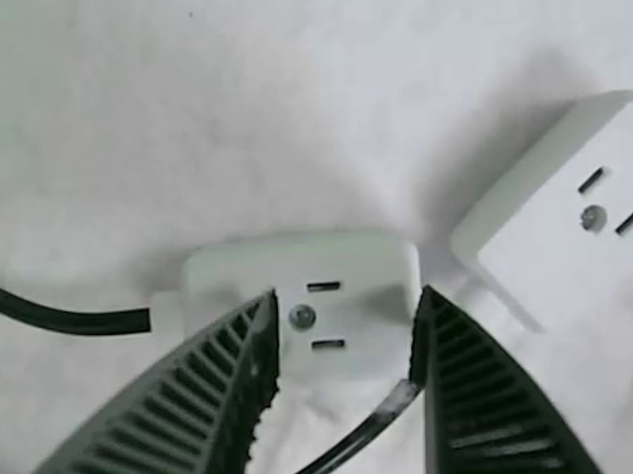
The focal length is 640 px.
Depth estimate for the white corded socket near (330, 268), please. I need it in cm.
12.5 cm
What's the distance from my viewpoint to the square socket near (583, 206)? I need it in cm.
12.6 cm
What's the spatial distance between the square socket near (583, 206) and the white corded socket near (330, 268)? I need it in cm.
5.1 cm
how far away is the spot at (564, 98) from the camera in this shot
I need it in cm.
14.0 cm
